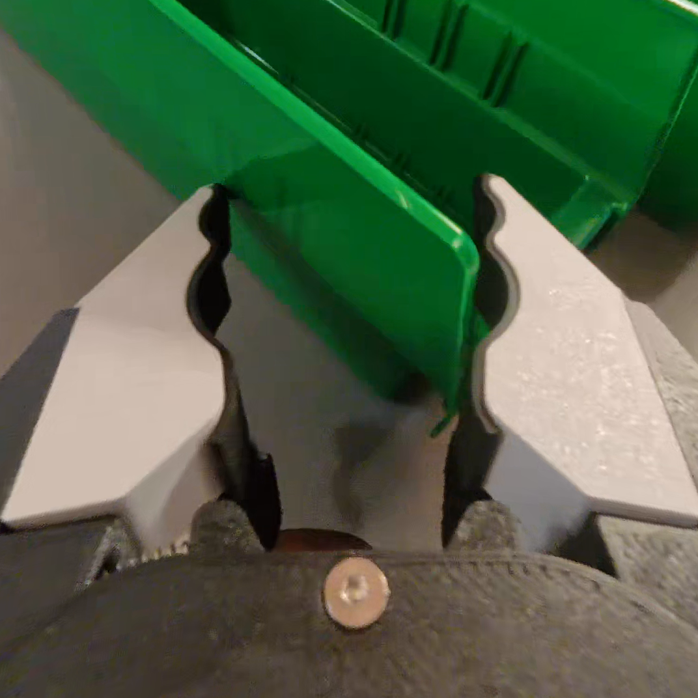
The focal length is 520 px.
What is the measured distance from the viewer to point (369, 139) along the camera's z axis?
204 millimetres

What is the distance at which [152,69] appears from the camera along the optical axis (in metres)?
0.12

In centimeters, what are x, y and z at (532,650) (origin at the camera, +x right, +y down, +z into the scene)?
(1.6, 2.5, 5.3)

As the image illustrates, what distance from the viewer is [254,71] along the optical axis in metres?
0.10

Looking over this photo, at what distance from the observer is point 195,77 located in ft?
0.36

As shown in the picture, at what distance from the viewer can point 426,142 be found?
18.4 centimetres

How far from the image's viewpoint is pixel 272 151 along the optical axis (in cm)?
10.7

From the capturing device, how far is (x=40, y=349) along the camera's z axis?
84 mm

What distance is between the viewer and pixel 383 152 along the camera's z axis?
20.3 cm

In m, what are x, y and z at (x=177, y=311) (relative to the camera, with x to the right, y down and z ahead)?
(-0.029, -0.008, 0.090)

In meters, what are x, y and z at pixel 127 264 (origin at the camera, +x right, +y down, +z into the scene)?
(-0.042, -0.018, 0.099)

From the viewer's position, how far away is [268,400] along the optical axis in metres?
0.17

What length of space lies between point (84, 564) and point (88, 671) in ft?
0.04
